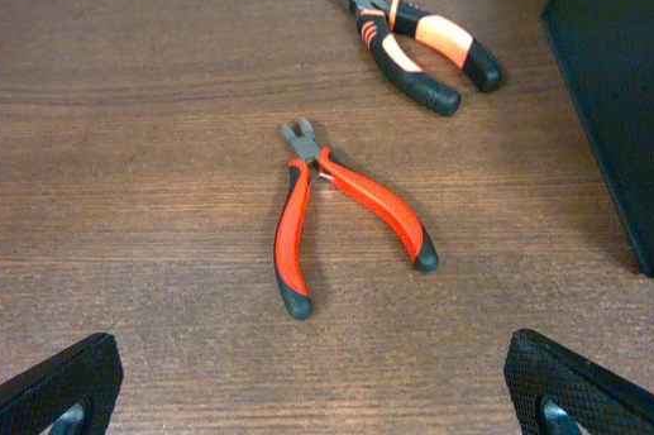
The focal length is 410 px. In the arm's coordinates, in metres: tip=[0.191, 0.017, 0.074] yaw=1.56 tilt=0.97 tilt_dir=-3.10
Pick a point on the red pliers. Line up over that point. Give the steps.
Red pliers: at (363, 190)
Where the gripper would land: (329, 390)
Gap right in the picture ≈ 0.018 m
Gap up in the picture ≈ 0.089 m
Picture right, in the arm's axes = (cos(yaw), sin(yaw)) = (cos(1.56), sin(1.56)) = (0.011, 1.000)
Picture up, in the arm's axes = (-sin(yaw), cos(yaw)) = (-1.000, 0.011)
Move = gap right × picture right + gap up × picture up = 0.018 × (0.011, 1.000) + 0.089 × (-1.000, 0.011) = (-0.089, 0.019) m
Target = tip + move = (0.191, 0.017) + (-0.089, 0.019) = (0.102, 0.036) m
Distance to move = √((-0.089)² + 0.019²) = 0.091 m
Lined up before moving (within 0.02 m)? 0.091 ≥ 0.02, so no
